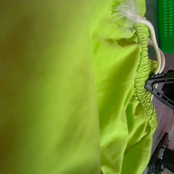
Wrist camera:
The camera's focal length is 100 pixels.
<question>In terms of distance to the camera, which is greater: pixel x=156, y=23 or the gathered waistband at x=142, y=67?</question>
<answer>pixel x=156, y=23</answer>
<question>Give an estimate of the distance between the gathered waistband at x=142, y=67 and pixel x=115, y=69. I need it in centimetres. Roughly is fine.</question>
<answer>~5 centimetres</answer>
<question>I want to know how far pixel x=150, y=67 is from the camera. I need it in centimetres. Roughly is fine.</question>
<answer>~18 centimetres</answer>
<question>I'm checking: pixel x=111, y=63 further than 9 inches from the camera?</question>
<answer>no</answer>
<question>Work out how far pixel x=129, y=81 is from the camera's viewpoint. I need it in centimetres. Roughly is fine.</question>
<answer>~14 centimetres</answer>
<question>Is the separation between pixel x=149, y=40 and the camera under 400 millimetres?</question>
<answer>yes</answer>
